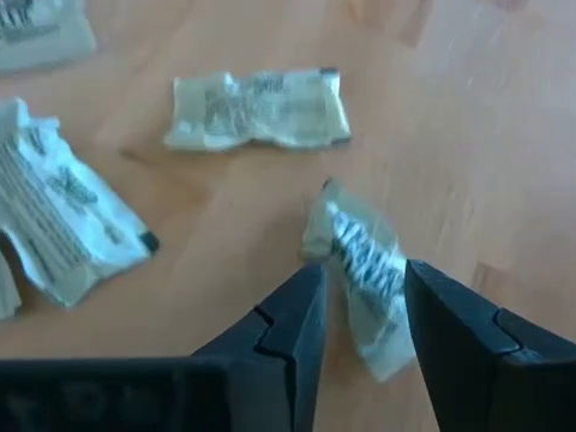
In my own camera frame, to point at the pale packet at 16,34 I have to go up.
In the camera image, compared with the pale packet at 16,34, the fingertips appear lower.
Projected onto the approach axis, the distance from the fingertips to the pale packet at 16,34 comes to 0.043 metres.
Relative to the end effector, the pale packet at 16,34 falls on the left.
